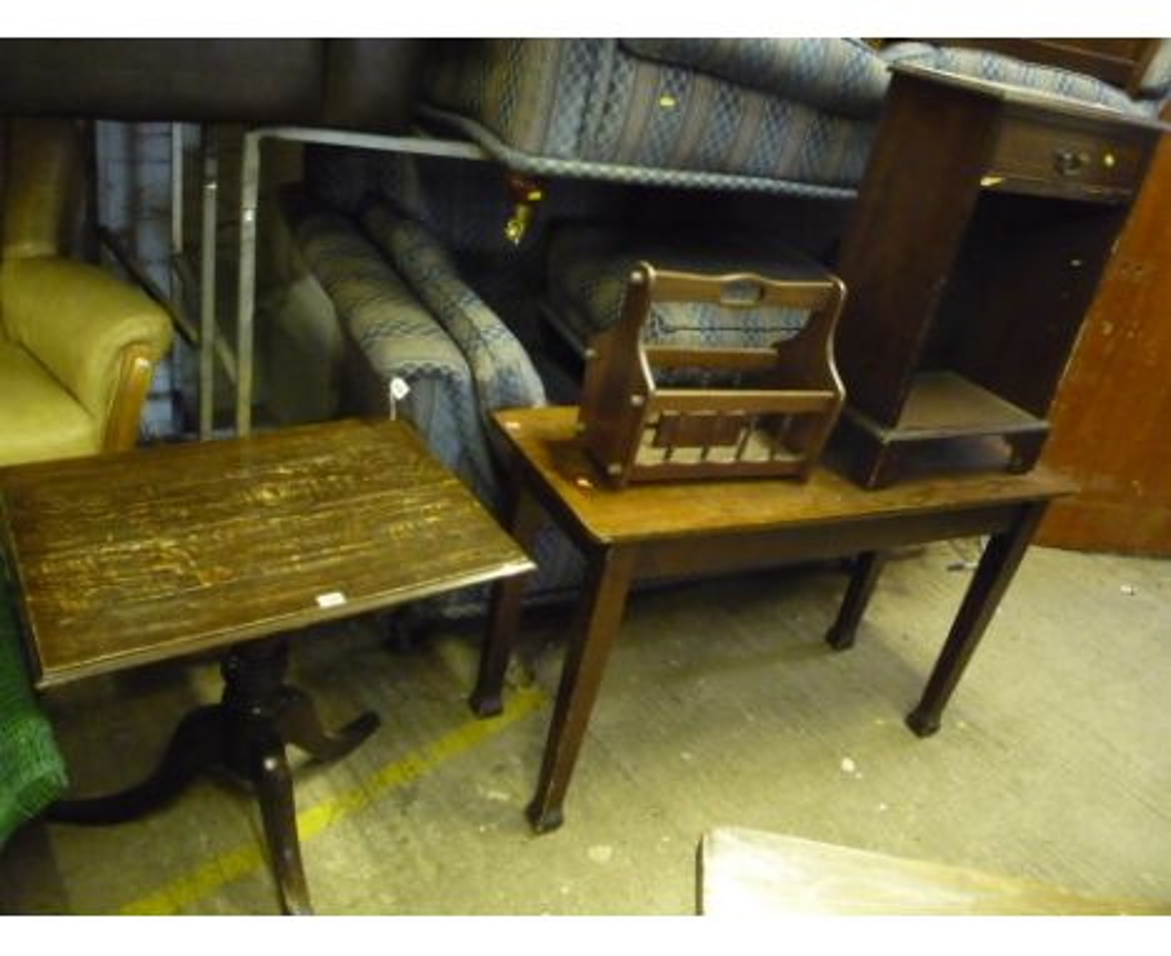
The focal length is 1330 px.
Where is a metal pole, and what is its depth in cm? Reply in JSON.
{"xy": [208, 284], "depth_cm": 277.0}
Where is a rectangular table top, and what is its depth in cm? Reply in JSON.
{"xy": [739, 494], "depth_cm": 227.2}
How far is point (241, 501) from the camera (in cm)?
207.8
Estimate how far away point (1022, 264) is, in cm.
260.4
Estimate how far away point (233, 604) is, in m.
1.89
